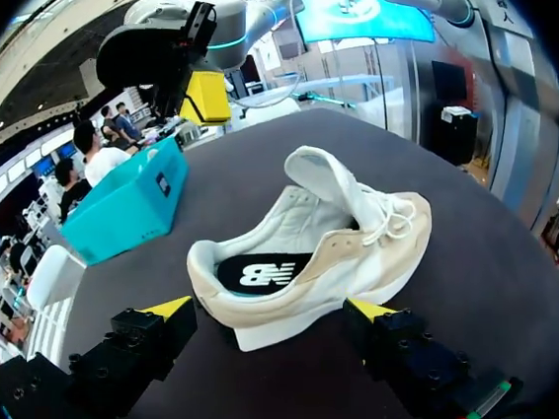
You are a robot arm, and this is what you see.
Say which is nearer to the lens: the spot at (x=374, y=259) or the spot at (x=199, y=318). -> the spot at (x=374, y=259)
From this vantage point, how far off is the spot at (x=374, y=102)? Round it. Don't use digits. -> one hundred seventy-seven centimetres
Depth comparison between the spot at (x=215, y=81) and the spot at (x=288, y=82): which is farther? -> the spot at (x=288, y=82)
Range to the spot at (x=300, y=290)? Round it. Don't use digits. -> fourteen centimetres
